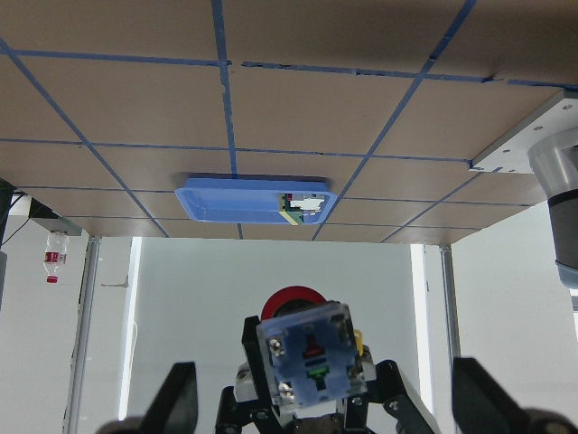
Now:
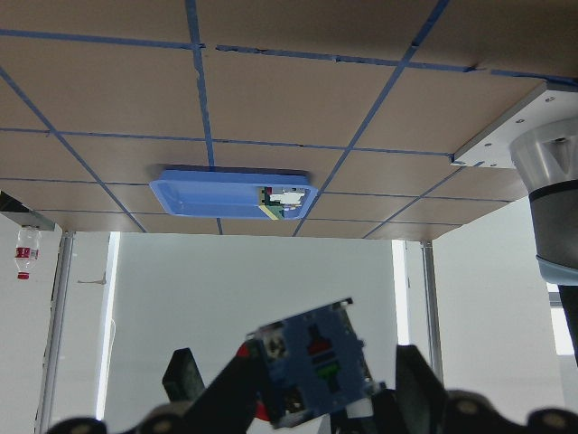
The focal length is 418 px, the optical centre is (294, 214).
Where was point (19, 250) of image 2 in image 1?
[48, 254]
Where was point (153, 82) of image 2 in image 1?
[182, 97]
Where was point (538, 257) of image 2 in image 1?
[558, 262]
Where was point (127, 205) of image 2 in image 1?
[152, 211]
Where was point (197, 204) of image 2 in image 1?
[219, 210]
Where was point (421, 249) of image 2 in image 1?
[440, 252]
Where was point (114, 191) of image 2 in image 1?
[140, 198]
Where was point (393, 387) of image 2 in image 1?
on the gripper
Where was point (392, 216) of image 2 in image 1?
[411, 220]
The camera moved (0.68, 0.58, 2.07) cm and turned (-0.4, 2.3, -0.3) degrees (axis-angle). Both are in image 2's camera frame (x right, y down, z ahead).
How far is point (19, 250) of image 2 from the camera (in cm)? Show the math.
Match in image 1: (48, 254)
Lens distortion: small
With the camera's turn undone = (48, 254) rotated by (0.4, -2.3, 0.3) degrees = (25, 251)
Parallax in x = 25 − 19 = 6 px, too small to triangulate
Depth by eye ≈ 128.1 cm
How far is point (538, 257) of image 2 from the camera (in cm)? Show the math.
Match in image 1: (558, 262)
Lens distortion: small
With the camera's turn undone = (558, 262) rotated by (0.4, -2.3, 0.3) degrees = (535, 259)
Parallax in x = 535 − 538 = -3 px, too small to triangulate
Depth by eye ≈ 63.0 cm
